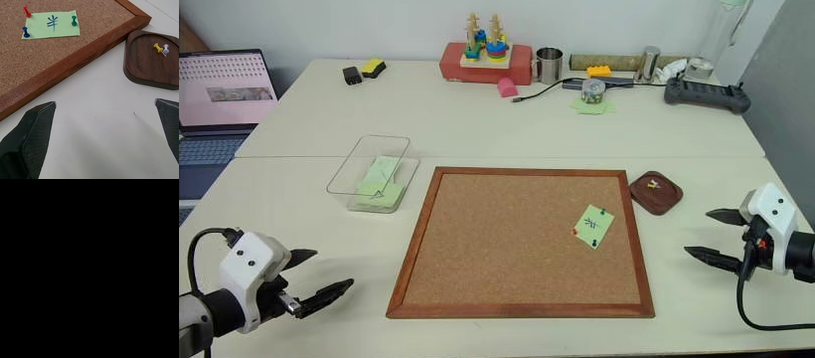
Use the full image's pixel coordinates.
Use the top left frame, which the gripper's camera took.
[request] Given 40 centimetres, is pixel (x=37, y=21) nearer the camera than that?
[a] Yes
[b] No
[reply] [a]
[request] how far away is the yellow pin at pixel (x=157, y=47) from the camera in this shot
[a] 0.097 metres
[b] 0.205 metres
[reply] [b]
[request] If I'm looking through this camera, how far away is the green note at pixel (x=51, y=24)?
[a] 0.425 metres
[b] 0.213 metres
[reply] [b]
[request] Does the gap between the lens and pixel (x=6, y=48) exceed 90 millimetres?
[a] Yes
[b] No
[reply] [a]
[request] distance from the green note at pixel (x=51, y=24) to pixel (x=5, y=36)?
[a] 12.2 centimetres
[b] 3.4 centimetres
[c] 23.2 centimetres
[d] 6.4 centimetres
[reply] [d]
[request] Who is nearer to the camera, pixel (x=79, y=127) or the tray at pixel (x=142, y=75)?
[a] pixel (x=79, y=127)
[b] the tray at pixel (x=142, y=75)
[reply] [a]
